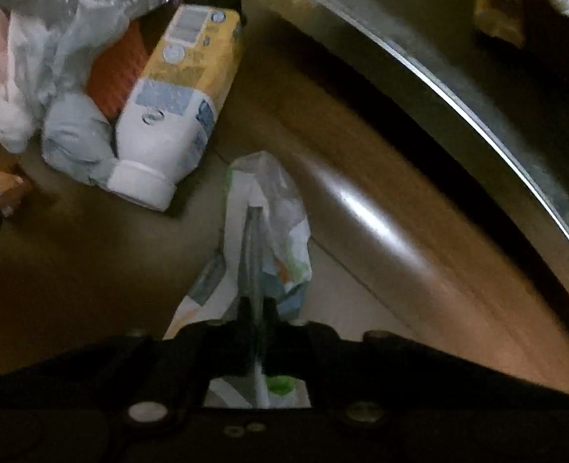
How far are the spot at <382, 216> and the spot at <18, 162> from each other? I need it in cm. Answer in JSON.

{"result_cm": 26.3}

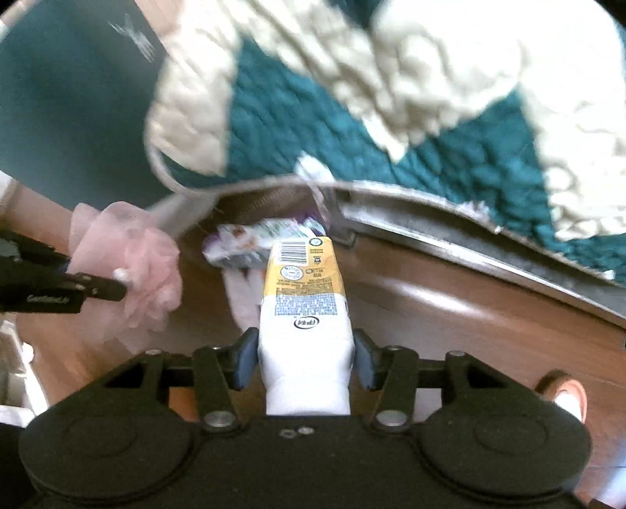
How far are the spot at <166, 225> and the spot at <219, 299> from each other? I need it in cm. Answer in JSON.

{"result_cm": 15.4}

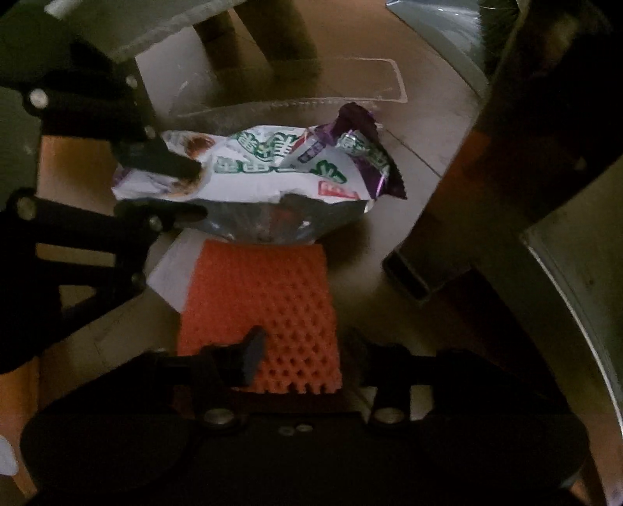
How far are the spot at <393, 85> and the spot at <474, 325> from each other? I need it in cm. Answer in JSON.

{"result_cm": 19.3}

